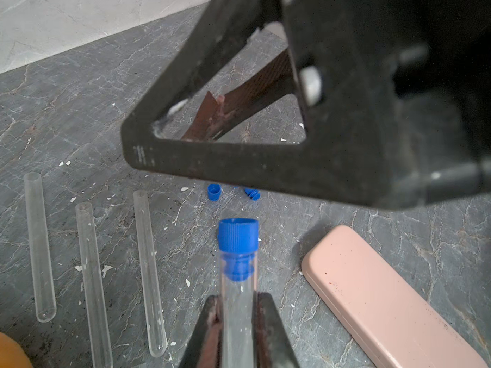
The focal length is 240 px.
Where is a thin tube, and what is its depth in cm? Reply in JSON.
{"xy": [142, 212], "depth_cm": 26.3}
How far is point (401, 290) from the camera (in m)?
0.225
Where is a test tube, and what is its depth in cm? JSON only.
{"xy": [97, 322], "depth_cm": 20.9}
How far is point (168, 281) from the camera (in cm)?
23.4
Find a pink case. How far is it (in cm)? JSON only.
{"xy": [426, 360], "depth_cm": 19.7}
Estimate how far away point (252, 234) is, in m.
0.089
